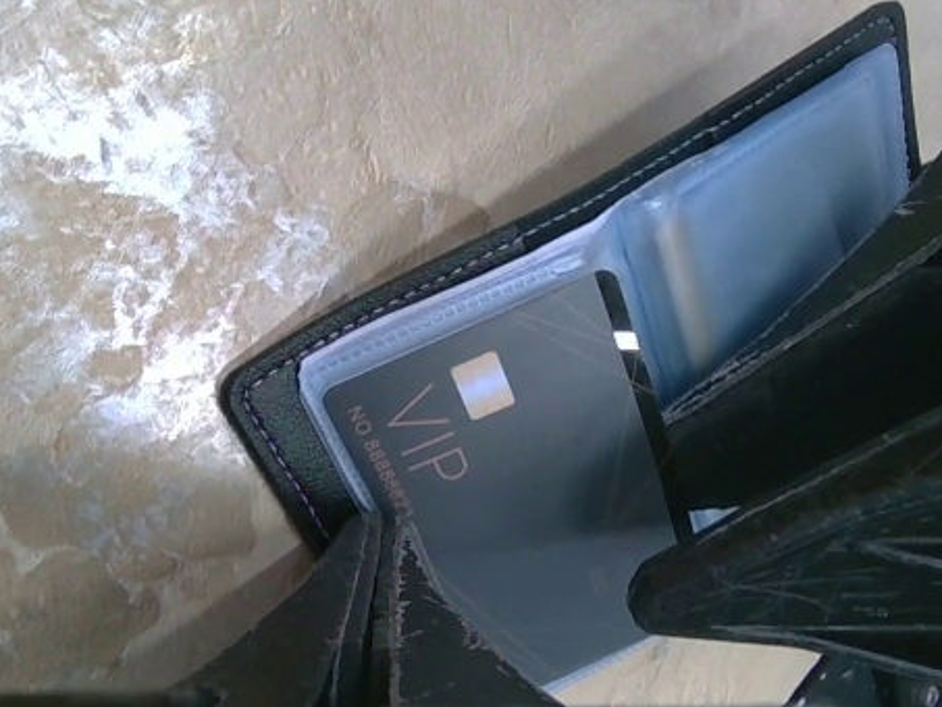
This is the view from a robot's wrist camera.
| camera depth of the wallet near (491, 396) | 0.144 m |
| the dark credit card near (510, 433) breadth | 0.048 m |
